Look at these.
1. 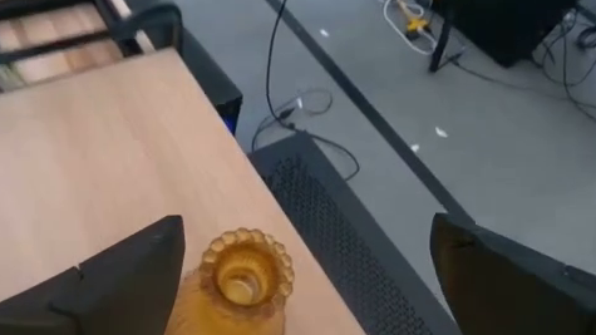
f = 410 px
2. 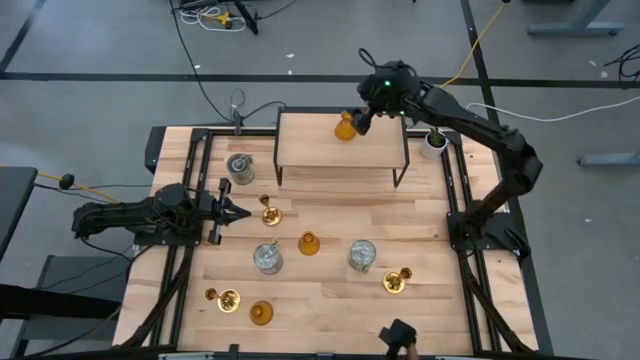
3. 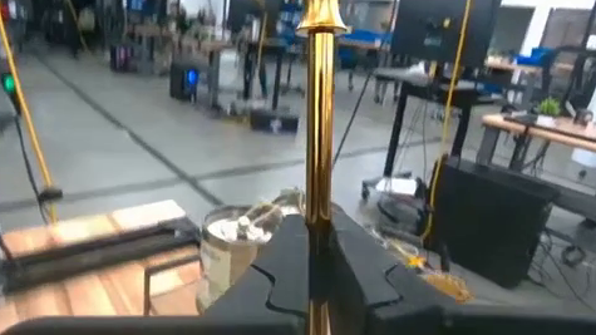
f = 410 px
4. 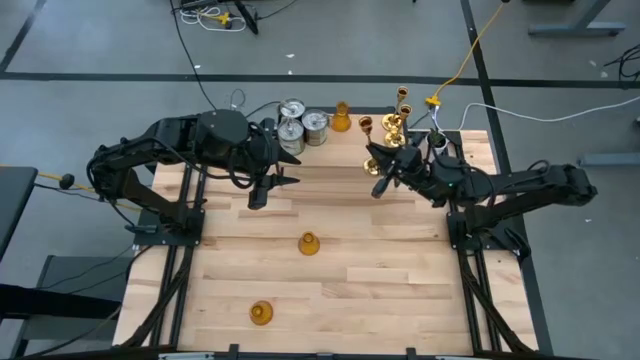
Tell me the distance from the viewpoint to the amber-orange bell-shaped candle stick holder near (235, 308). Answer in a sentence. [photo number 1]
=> The scene depth at the amber-orange bell-shaped candle stick holder near (235, 308) is 17 cm.
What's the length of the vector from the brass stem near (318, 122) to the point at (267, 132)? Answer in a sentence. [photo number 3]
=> The straight-line distance between the brass stem near (318, 122) and the point at (267, 132) is 452 cm.
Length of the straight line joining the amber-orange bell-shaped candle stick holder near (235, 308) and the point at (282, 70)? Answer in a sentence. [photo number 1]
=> A straight line from the amber-orange bell-shaped candle stick holder near (235, 308) to the point at (282, 70) would be 167 cm long.
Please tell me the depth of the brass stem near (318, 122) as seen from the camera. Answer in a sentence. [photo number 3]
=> Seen from the camera, the brass stem near (318, 122) lies at a depth of 10 cm.
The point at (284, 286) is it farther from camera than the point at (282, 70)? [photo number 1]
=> no
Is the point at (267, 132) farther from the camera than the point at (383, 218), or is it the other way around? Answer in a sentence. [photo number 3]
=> Between the point at (267, 132) and the point at (383, 218), the greater distance from the camera belongs to the point at (267, 132).
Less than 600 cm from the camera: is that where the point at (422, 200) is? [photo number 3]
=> yes
